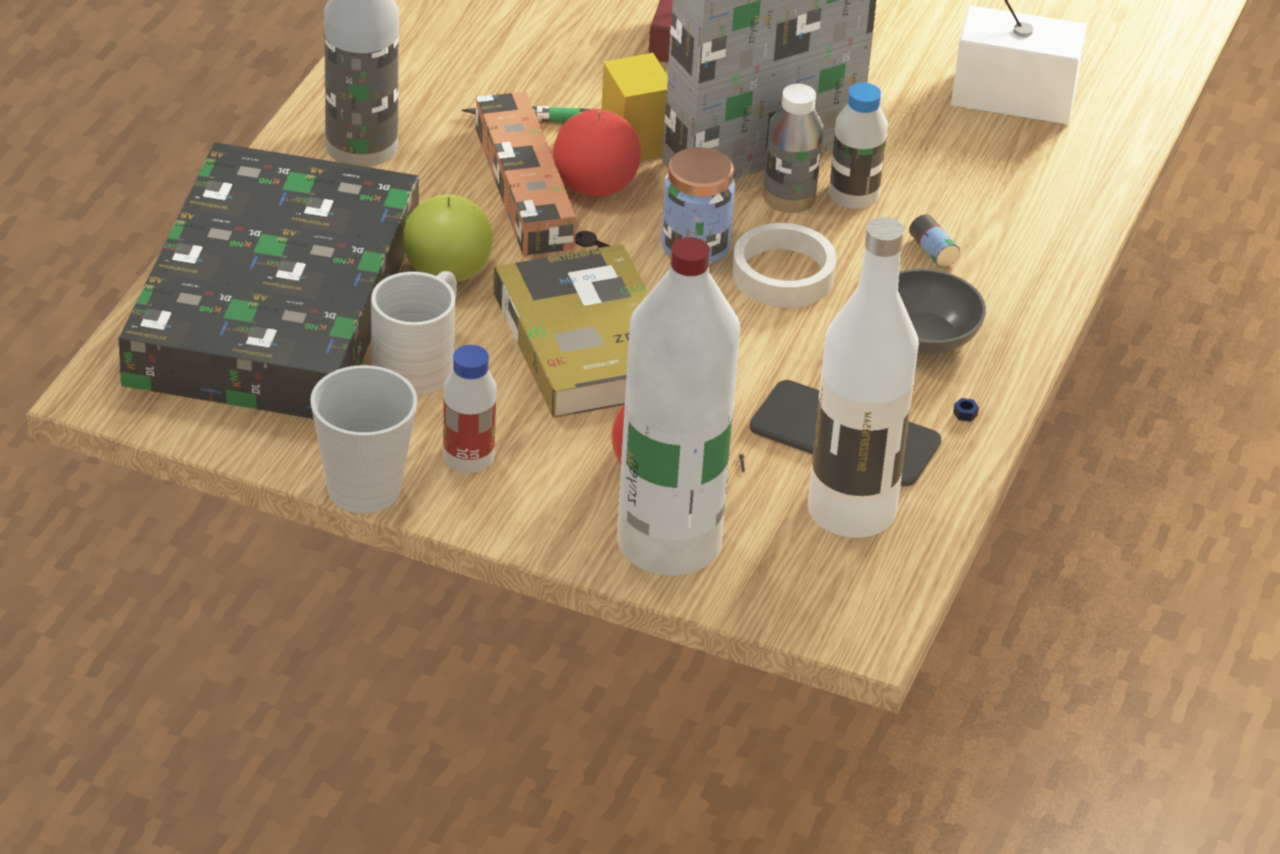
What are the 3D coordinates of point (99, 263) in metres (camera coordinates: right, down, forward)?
(-0.663, -0.201, 4.485)

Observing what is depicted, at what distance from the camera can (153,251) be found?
4.51m

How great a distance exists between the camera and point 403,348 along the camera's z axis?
3.15 m

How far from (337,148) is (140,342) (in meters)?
0.37

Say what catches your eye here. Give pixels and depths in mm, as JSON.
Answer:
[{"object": "bowl", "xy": [941, 309], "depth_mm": 3302}]

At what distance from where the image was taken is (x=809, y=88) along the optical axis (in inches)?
132.16

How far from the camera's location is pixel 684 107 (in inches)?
133.14

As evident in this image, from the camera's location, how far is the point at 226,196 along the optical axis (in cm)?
329.7

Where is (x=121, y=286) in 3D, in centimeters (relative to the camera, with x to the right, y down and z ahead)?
(-63.2, -17.1, 445.4)

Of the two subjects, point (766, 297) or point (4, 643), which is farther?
point (4, 643)

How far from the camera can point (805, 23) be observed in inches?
132.45

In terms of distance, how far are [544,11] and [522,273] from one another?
45.6 cm

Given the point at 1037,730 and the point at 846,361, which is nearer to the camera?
the point at 846,361

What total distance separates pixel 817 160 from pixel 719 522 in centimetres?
49.4

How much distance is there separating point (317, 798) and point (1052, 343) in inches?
39.80

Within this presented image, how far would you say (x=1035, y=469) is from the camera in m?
4.28

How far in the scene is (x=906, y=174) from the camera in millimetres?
3463

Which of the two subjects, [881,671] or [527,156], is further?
[527,156]
